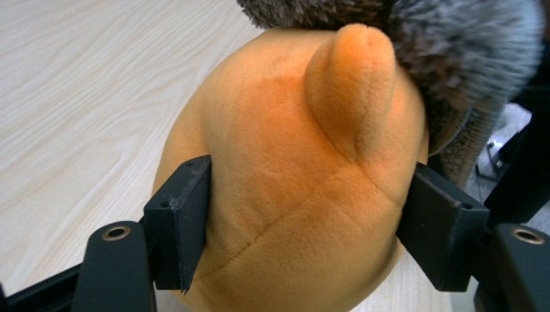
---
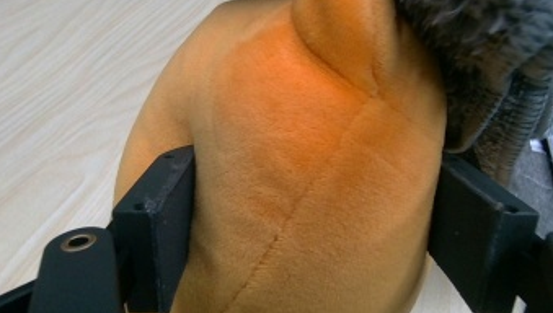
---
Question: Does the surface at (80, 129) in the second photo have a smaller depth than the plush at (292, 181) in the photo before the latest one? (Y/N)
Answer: N

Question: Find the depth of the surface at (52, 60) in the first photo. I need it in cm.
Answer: 26.6 cm

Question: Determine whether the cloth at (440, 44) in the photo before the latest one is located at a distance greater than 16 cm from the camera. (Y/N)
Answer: N

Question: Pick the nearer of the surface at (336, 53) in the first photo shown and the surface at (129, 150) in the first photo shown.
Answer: the surface at (336, 53) in the first photo shown

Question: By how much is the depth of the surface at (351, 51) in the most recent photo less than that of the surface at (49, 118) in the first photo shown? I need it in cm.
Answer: 14.9 cm

